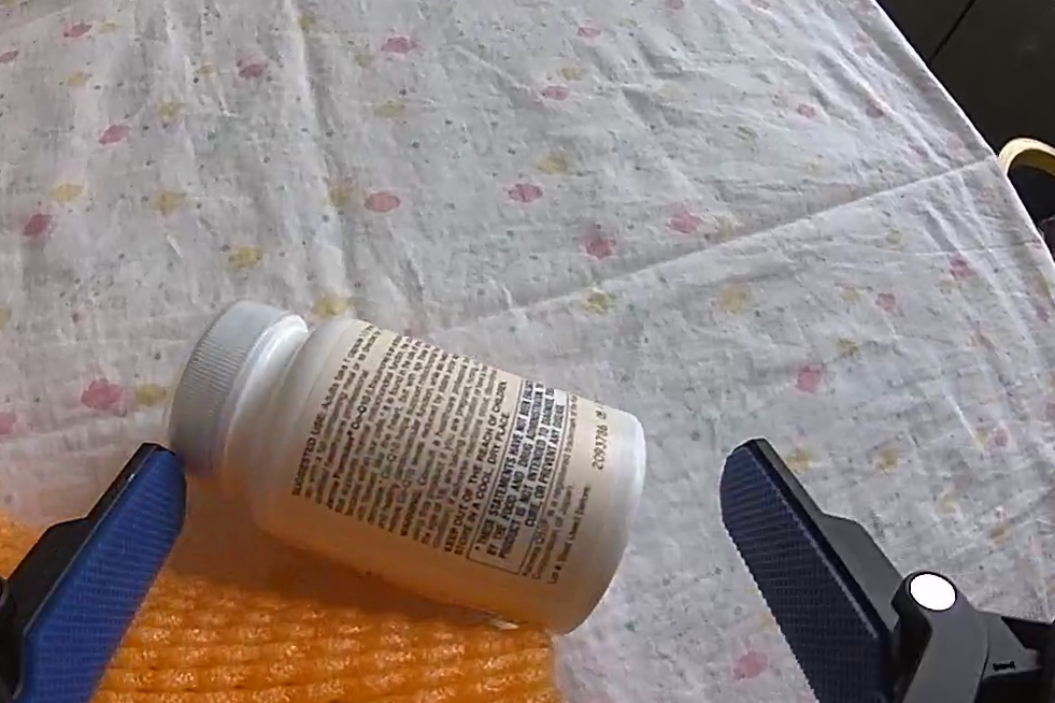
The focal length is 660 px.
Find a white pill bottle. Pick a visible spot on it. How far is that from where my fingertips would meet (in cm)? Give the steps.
Where the fingertips would meet: pixel (443, 444), depth ~ 13.1 cm
White pill bottle: pixel (436, 472), depth ~ 10.2 cm
Forward = object depth - fingertip depth = 10.2 - 13.1 = -2.9 cm
Right of the fingertips ~ -0.1 cm
Down from the fingertips ~ -0.3 cm
Distance = sqrt(forward**2 + right**2 + down**2) = sqrt((-2.9)**2 + (-0.1)**2 + (-0.3)**2) = 2.9 cm
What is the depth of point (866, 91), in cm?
23.3
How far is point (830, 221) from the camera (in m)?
0.194
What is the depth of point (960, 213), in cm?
20.7
